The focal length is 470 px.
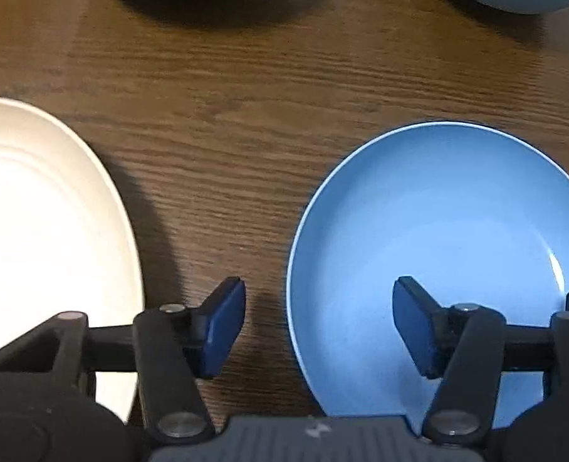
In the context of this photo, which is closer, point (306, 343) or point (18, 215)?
point (306, 343)

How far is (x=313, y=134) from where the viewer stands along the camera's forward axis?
0.22 m

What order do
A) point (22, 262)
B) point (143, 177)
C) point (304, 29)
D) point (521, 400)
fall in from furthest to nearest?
point (304, 29) > point (143, 177) > point (22, 262) > point (521, 400)

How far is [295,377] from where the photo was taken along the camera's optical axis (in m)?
0.19

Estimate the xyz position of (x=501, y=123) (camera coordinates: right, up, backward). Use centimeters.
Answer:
(11.8, 5.7, -23.0)

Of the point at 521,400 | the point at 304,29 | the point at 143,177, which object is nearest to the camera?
the point at 521,400

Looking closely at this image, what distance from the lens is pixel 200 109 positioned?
22.5cm

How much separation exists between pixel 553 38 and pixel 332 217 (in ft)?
0.69

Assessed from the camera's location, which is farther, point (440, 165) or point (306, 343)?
point (440, 165)

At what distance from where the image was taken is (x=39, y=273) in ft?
0.61

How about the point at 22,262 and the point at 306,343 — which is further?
the point at 22,262

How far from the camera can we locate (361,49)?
24.1 cm

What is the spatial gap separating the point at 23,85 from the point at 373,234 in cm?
20.5

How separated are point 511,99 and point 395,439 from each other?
23.4 cm

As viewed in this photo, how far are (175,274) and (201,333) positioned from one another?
0.310 ft

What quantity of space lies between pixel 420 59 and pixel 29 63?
22.7cm

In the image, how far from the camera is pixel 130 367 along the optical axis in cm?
10.1

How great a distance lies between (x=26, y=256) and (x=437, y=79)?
22.7 cm

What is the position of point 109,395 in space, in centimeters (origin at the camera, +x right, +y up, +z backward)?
(-6.5, -6.2, -15.9)

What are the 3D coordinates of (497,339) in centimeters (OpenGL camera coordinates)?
(4.3, -2.3, -8.7)

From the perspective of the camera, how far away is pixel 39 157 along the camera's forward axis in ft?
0.65

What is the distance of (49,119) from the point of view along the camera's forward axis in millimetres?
185

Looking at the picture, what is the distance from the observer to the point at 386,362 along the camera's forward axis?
183mm
